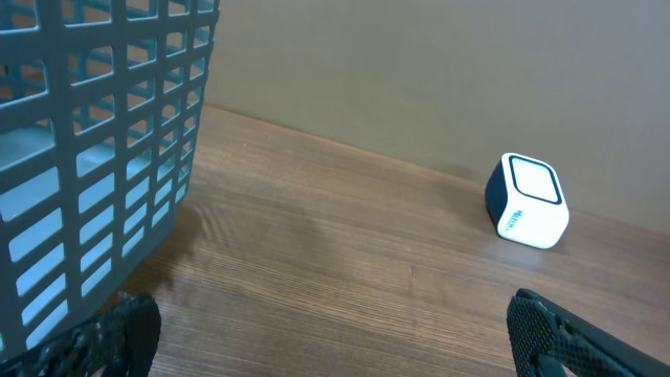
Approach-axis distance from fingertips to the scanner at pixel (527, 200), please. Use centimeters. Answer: 33.5 cm
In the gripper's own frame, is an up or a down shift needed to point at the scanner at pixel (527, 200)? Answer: down
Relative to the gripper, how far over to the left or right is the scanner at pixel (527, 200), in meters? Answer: 0.257 m to the right
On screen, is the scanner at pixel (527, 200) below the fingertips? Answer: no
